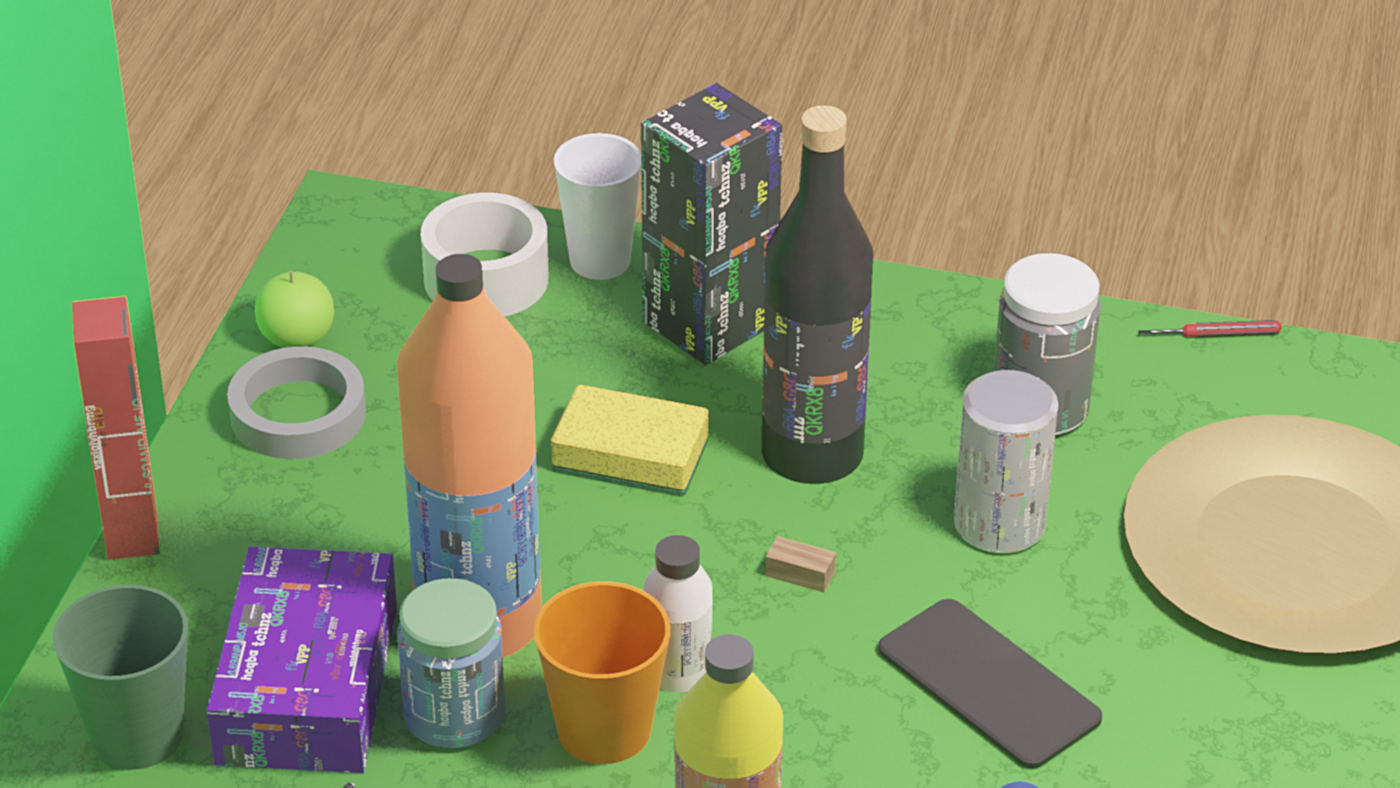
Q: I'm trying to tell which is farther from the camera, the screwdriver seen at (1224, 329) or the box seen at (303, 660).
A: The more distant is the screwdriver.
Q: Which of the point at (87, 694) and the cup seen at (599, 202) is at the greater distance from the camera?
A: The cup seen at (599, 202) is further away.
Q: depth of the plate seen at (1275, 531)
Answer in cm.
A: Around 235 centimeters.
